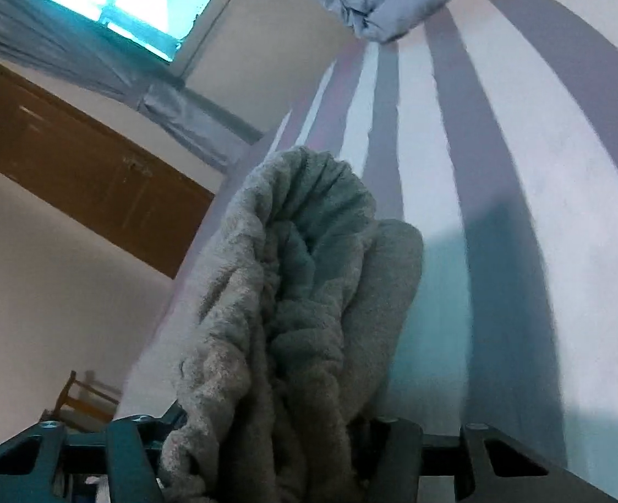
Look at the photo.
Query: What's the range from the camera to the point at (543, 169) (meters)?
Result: 0.21 metres
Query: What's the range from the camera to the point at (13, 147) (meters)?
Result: 1.94 metres
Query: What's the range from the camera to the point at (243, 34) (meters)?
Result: 1.49 metres
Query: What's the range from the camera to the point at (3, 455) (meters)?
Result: 0.06 metres
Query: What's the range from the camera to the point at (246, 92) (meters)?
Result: 1.67 metres
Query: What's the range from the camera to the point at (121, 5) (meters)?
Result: 1.57 metres
